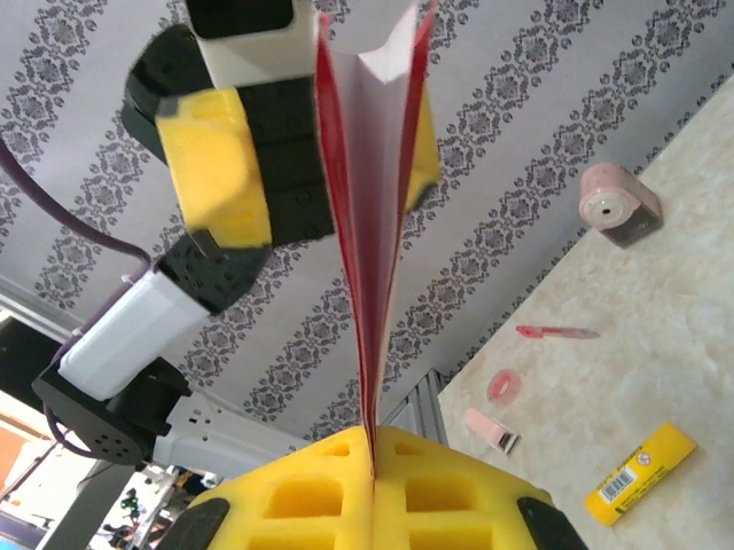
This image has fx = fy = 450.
Q: How far away does the point at (23, 24) sit from the point where this was shot? (Unit: centimeters)
A: Its depth is about 60.4 cm.
Q: Give me the range from the camera to the point at (345, 495). (Unit: centimeters)
A: That's 6.6 cm.
Q: Quick one: depth of the point at (239, 229)? (Unit: centimeters)
A: I'd say 14.8 cm.
Q: Please determine how far apart the point at (196, 191) and the point at (477, 92) are. (Unit: centimeters)
A: 59.9 cm or so.
